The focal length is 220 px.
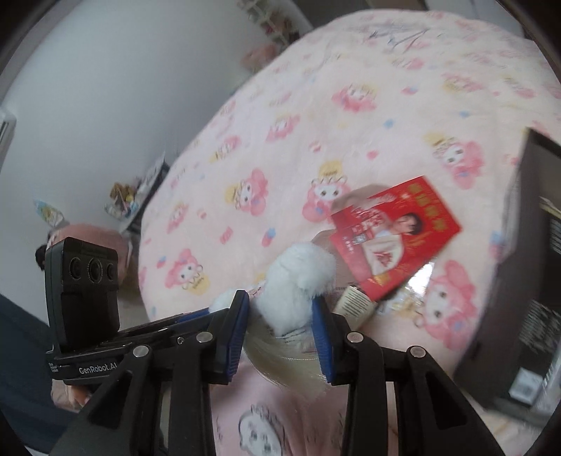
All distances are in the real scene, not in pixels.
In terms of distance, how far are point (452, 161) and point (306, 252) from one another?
25.5cm

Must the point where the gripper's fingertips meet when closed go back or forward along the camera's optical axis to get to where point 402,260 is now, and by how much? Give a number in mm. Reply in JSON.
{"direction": "forward", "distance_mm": 66}

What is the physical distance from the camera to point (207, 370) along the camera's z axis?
0.212 ft

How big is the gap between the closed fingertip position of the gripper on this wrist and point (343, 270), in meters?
0.117

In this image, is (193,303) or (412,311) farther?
(193,303)

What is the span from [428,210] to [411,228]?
0.108ft

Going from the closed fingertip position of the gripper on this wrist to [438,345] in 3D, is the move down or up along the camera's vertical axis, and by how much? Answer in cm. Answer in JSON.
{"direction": "down", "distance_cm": 6.5}

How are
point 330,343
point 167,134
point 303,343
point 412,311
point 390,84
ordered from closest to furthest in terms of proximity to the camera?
point 330,343 < point 303,343 < point 412,311 < point 390,84 < point 167,134

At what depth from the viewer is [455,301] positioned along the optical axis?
156mm

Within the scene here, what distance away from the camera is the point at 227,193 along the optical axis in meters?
0.413

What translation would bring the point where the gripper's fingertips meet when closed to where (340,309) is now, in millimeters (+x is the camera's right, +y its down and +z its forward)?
(64, 36, 84)

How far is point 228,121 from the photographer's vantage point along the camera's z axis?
0.619 meters

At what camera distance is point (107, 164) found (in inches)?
52.79

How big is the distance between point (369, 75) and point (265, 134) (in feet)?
0.883

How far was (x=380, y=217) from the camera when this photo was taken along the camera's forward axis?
22.4cm

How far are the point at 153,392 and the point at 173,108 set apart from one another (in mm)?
2047

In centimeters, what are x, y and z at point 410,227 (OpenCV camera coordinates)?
(14.4, -1.4, 20.4)

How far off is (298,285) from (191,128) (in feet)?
6.578

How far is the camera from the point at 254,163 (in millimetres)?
404

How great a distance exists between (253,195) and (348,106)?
24.3 centimetres

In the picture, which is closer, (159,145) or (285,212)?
(285,212)

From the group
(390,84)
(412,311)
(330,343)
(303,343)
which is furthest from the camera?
(390,84)

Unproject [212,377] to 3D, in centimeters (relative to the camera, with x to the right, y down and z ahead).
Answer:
(-2.4, 5.0, 6.5)

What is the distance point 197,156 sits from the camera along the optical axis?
2.013 feet

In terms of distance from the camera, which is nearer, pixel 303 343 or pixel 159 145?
pixel 303 343

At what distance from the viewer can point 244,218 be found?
1.206 feet

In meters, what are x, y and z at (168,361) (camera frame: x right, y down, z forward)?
(-0.042, 0.046, 0.065)
